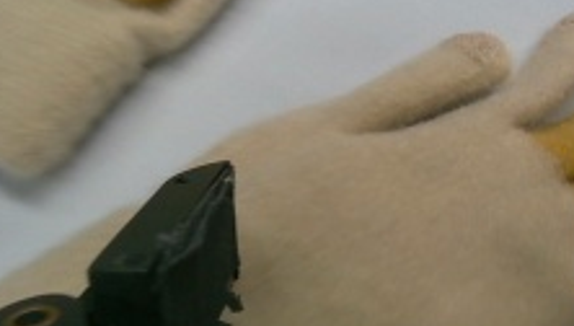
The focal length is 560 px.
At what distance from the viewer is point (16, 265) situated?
156 millimetres

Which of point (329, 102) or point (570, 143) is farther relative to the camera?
point (329, 102)

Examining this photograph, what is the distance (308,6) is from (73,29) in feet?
0.238

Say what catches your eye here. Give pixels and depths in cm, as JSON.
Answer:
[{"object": "cream glove", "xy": [399, 234], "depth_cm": 13.2}]

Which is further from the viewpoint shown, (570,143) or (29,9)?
(29,9)

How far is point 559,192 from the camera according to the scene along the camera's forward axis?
0.121m

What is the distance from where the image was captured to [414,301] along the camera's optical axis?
124mm

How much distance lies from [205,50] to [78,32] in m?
0.037

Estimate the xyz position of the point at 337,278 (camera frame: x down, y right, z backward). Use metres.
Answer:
(0.025, 0.011, -0.123)

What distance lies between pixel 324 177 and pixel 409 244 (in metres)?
0.027

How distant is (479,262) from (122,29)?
0.119m

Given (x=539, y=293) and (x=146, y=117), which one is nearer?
(x=539, y=293)

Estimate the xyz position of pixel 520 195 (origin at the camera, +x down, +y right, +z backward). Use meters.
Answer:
(0.008, 0.054, -0.124)

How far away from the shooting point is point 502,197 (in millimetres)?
129

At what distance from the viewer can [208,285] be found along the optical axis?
0.083 metres

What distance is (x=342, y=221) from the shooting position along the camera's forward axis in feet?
0.444

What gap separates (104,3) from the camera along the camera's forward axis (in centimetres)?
17.9

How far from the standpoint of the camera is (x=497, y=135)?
0.143 meters
